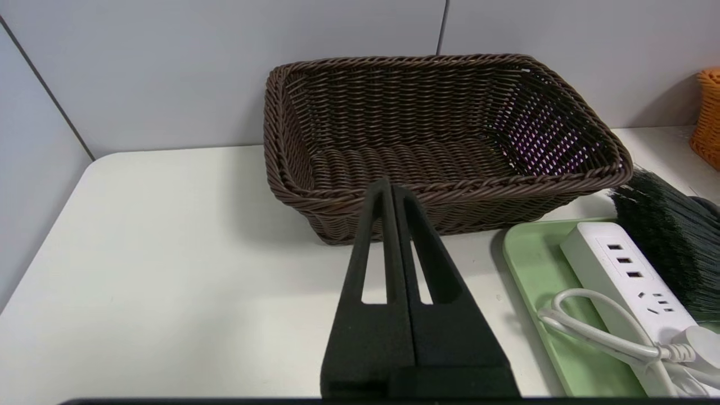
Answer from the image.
longest extent of the brown basket at (471,125): 0.30 metres
distance the green tray at (596,376) to the brown basket at (471,125): 0.29 metres
foreground pick, the green tray at (596,376) vs the brown basket at (471,125): The green tray
